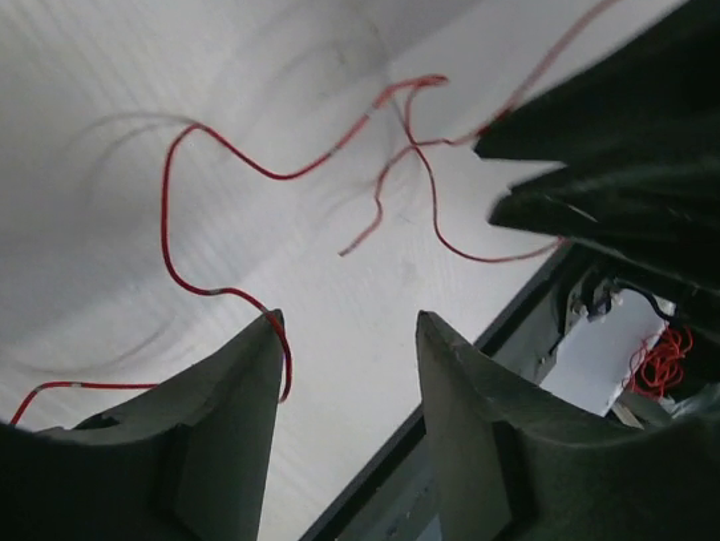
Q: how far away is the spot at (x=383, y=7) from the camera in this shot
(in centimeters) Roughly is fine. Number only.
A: 17
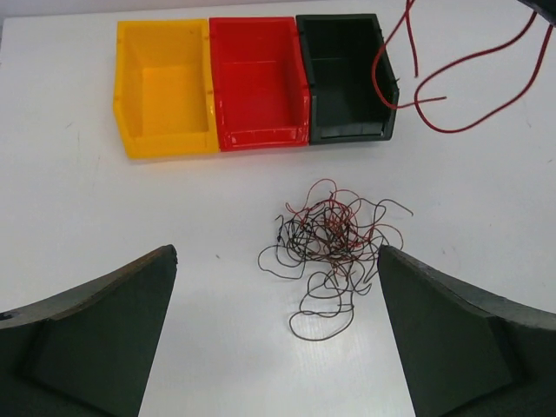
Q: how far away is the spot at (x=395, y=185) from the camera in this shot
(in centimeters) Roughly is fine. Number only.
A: 49
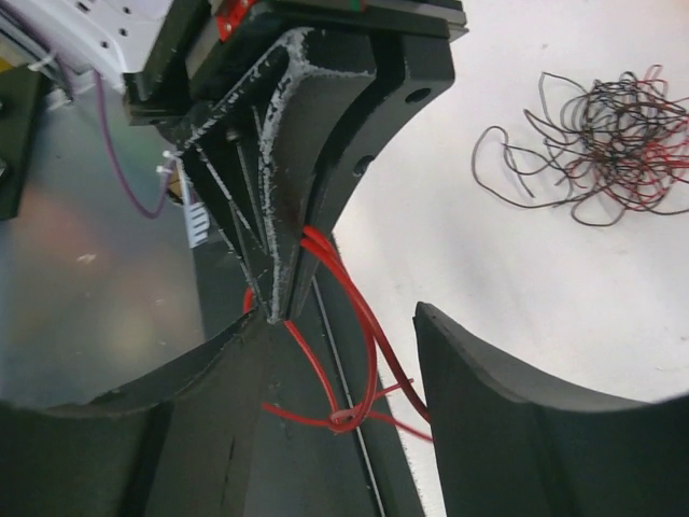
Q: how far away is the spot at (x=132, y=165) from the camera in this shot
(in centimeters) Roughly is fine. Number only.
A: 56
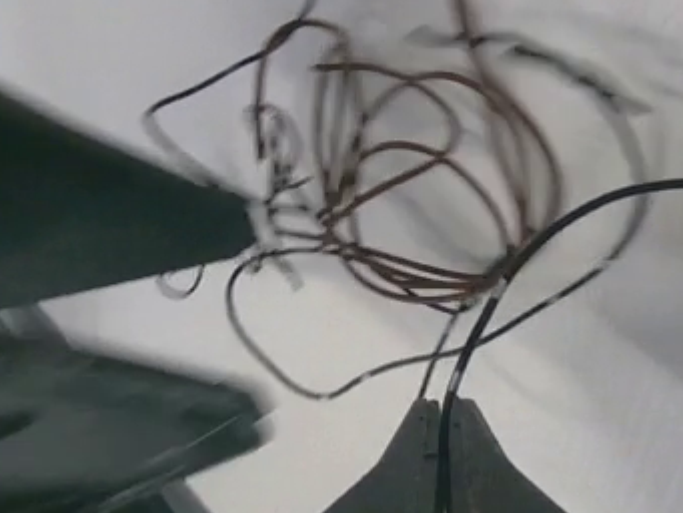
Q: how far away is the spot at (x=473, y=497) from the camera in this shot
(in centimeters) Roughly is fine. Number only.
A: 9
